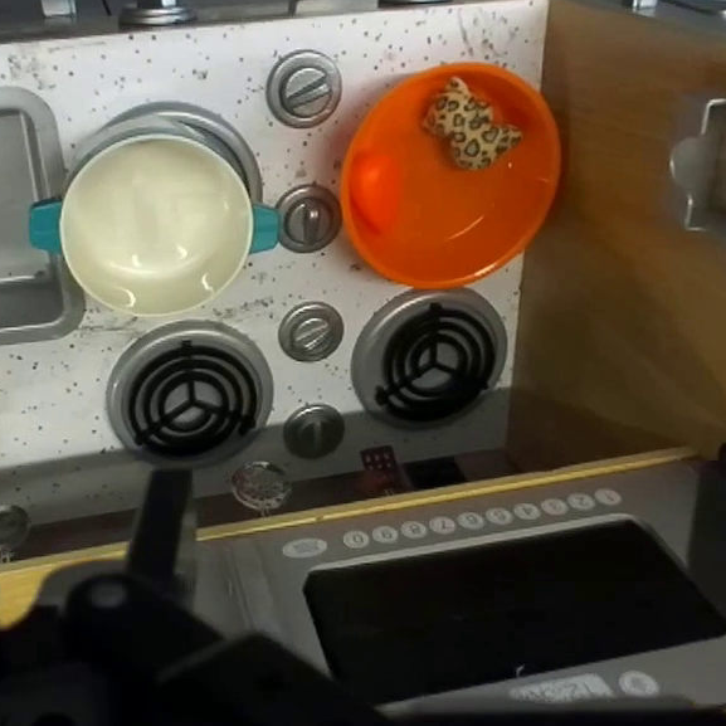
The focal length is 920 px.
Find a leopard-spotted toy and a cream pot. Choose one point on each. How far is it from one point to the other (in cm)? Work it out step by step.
Leopard-spotted toy: pixel (468, 127), depth: about 65.5 cm
Cream pot: pixel (156, 228), depth: about 64.7 cm
Gap in the image plane: about 23.2 cm
Depth gap = 65.5 - 64.7 = 0.8 cm
Total distance = sqrt(gap in the image plane^2 + depth gap^2) = sqrt(23.2^2 + 0.8^2) = 23.2 cm
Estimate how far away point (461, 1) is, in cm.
65.2
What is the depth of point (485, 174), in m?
0.68
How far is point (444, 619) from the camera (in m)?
0.47
